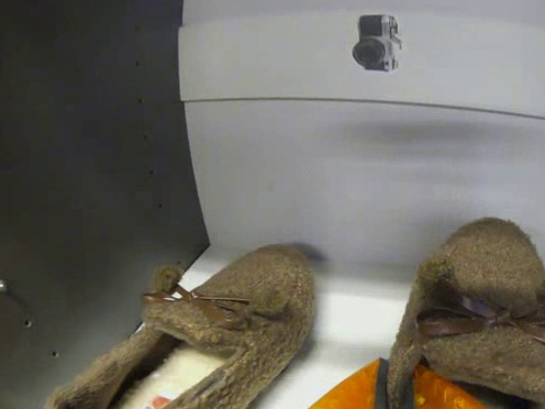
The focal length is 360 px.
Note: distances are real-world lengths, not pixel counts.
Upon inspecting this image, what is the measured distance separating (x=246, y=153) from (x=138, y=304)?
152 mm

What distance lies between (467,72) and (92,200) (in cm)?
24.8

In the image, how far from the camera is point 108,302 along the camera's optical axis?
0.718 ft

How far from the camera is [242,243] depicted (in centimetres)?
32.4

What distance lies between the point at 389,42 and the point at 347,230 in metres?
0.16

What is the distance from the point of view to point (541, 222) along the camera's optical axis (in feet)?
0.69

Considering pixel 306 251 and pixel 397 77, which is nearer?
pixel 397 77

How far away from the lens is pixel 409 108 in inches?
8.35

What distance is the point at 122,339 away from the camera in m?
0.23

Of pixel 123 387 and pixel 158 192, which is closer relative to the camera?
pixel 123 387

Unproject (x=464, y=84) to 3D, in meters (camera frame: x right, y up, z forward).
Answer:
(0.114, 0.089, 0.190)

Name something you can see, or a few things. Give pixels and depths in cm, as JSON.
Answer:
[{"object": "white shelf floor", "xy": [354, 314], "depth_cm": 24.1}, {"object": "pale back panel", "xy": [391, 177], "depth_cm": 24.0}]

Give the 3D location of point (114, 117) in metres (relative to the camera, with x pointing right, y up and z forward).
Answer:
(-0.106, 0.062, 0.211)

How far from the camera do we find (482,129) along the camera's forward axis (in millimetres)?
199

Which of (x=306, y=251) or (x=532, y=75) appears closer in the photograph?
(x=532, y=75)

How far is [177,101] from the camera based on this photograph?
265 millimetres

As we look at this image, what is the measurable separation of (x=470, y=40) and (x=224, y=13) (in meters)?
0.17

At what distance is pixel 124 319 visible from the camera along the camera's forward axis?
233mm
